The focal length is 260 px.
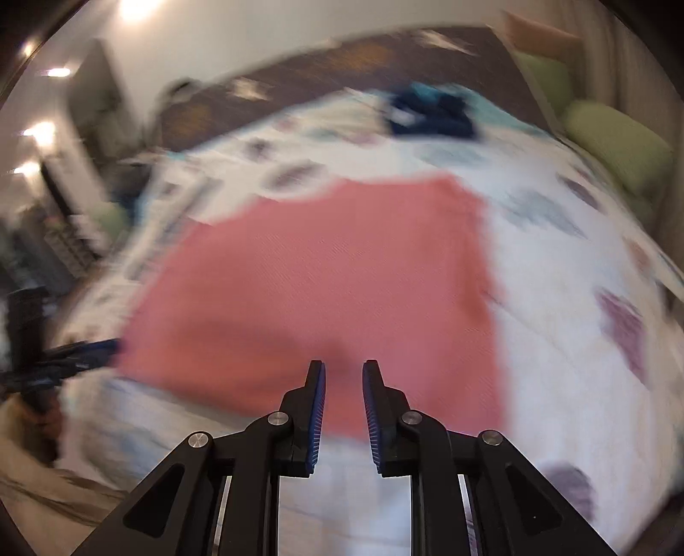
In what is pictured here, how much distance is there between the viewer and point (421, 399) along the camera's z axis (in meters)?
0.143

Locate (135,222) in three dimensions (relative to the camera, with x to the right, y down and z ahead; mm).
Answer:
(-1052, -393, 985)

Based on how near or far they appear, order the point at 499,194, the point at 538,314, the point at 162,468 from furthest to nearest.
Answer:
the point at 499,194 → the point at 538,314 → the point at 162,468

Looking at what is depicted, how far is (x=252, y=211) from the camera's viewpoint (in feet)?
1.093

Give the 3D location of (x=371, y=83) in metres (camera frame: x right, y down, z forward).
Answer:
(0.111, -0.846, 0.770)

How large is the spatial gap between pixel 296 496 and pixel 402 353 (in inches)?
4.41

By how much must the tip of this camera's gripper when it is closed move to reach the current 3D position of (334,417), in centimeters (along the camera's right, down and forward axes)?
(-0.6, 3.4, 2.0)

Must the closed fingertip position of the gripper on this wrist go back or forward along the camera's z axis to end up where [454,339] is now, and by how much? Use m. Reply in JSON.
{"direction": "forward", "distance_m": 0.032}

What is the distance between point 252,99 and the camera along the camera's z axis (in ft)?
3.048

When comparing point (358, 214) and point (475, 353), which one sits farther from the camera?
point (358, 214)

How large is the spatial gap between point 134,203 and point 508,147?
149.1cm

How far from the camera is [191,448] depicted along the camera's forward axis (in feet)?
0.183

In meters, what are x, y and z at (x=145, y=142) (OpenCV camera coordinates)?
(-1.203, -0.957, 1.040)

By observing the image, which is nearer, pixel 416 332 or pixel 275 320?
pixel 416 332

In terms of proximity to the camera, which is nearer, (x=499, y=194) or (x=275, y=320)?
(x=275, y=320)

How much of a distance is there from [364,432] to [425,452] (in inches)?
3.58

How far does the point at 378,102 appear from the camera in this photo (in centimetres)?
70.2

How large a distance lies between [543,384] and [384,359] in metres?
0.109

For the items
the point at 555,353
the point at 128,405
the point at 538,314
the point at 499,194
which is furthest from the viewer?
the point at 499,194

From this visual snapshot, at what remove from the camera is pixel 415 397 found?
145 mm

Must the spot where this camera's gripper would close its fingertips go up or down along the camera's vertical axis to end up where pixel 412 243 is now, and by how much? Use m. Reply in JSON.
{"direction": "up", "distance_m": 0.087}

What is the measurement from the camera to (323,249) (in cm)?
24.5

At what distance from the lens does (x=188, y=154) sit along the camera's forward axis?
103.0 cm

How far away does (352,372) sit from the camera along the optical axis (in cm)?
16.6

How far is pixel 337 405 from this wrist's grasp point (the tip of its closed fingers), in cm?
3.8

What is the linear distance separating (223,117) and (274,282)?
4.163 ft

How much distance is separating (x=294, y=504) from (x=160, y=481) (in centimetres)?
10.7
